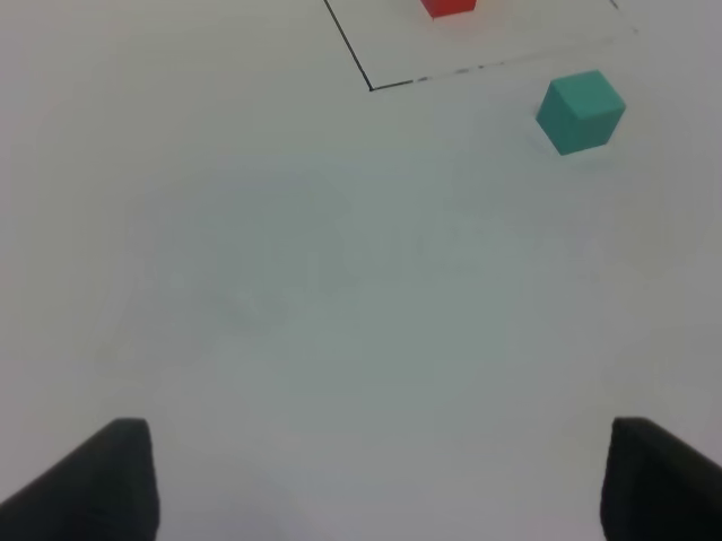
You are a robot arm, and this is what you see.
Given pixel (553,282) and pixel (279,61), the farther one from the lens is pixel (279,61).
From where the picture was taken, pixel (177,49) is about 548 millimeters away.
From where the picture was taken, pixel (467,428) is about 389 millimeters away.
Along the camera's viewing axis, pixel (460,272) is 444 millimeters out.
